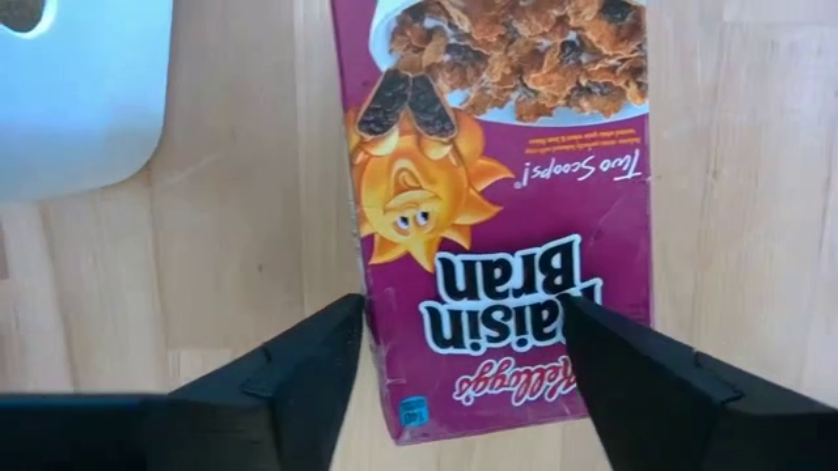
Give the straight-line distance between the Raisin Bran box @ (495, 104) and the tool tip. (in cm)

5.2 cm

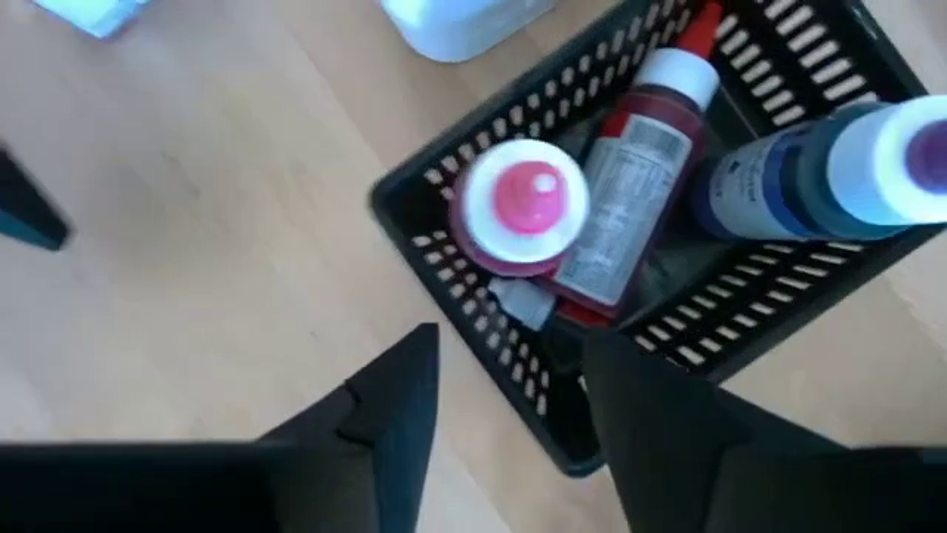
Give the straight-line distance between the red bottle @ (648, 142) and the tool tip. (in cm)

9.0 cm

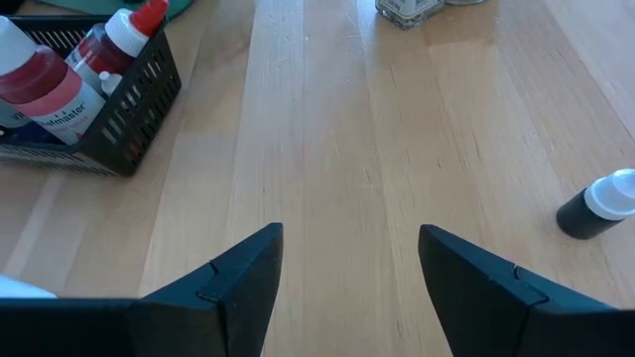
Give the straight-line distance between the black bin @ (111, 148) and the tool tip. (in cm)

16.5 cm

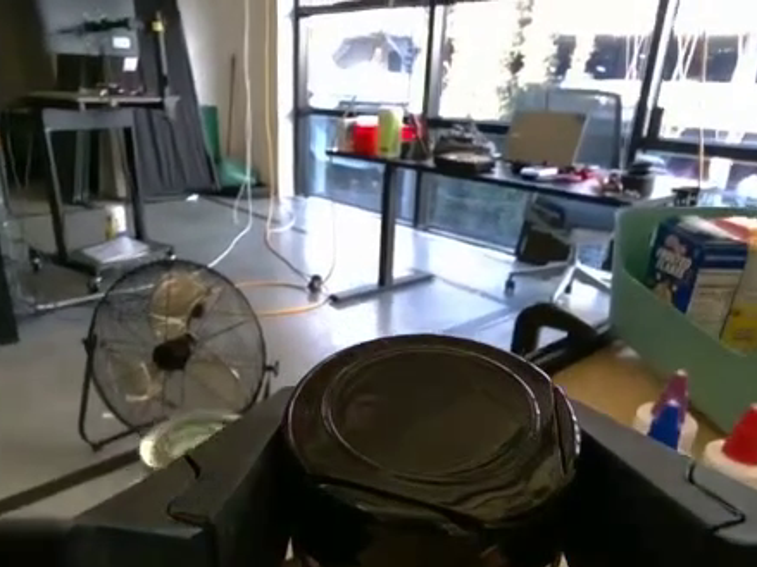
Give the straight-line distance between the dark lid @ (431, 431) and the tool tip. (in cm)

2.5 cm

